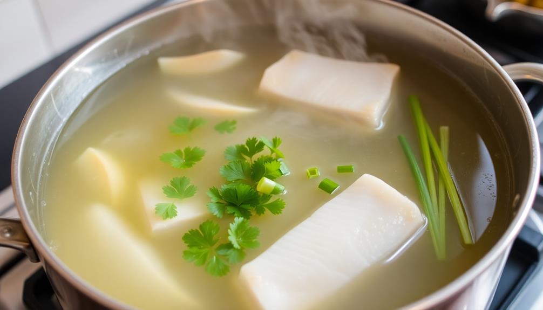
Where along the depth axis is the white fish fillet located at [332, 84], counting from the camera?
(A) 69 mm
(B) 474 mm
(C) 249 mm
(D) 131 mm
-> B
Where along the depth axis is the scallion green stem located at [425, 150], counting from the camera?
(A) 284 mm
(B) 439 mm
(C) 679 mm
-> B
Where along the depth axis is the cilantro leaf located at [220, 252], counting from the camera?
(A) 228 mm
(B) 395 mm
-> B
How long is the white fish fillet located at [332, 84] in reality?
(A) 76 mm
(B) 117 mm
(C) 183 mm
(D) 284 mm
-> A
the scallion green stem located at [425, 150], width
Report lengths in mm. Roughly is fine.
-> 5 mm
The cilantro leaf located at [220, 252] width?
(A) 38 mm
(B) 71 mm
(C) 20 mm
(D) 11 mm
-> A
